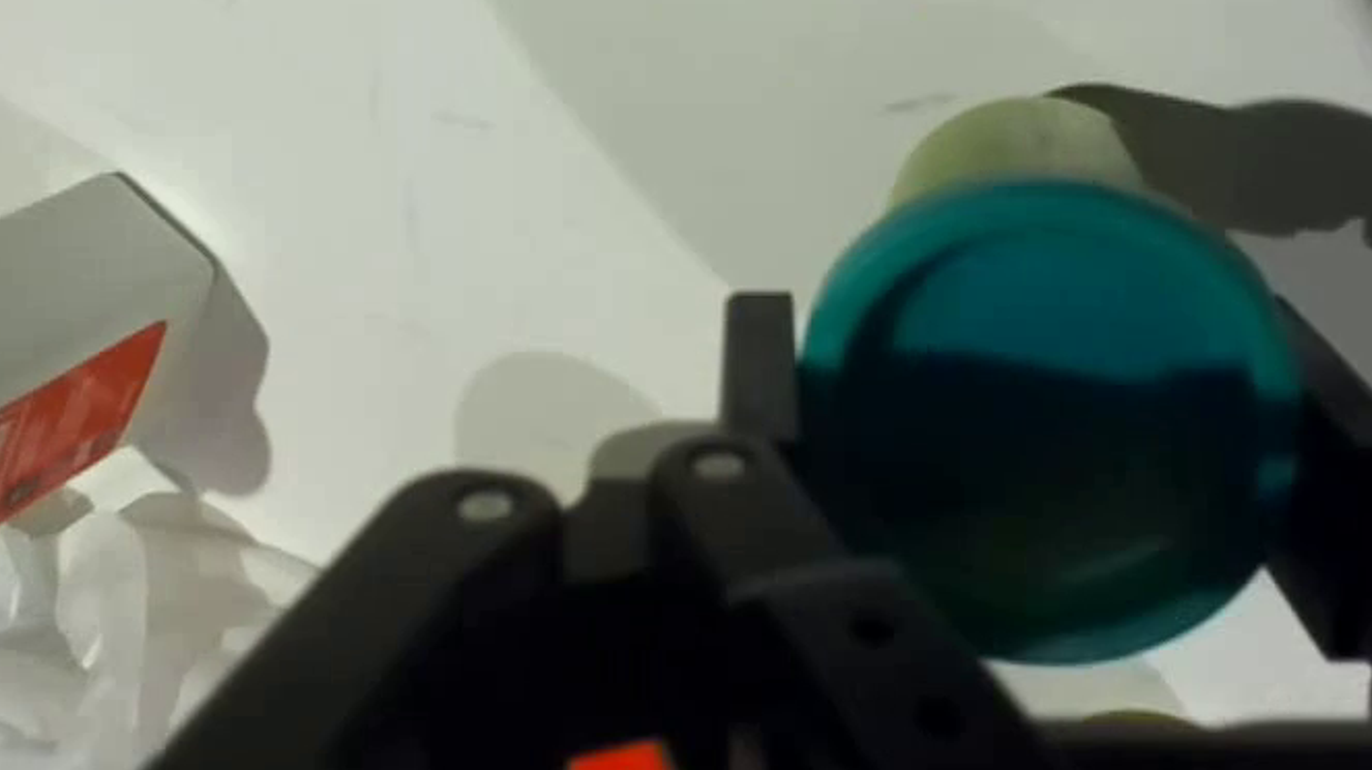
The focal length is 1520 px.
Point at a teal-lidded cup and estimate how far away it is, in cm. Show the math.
Pixel: (1046, 452)
Opposite edges: (875, 226), (1238, 589)
Apparent size = √((1238 - 875)² + (589 - 226)²) = 513 px
True size ≈ 5.0 cm
Distance = focal length × true size / apparent size = 1520 × 5.0 / 513 = 14.8 cm
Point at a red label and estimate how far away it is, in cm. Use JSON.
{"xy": [34, 446], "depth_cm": 28.3}
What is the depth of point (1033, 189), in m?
0.145
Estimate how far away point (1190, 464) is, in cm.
14.7
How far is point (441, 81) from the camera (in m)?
0.257
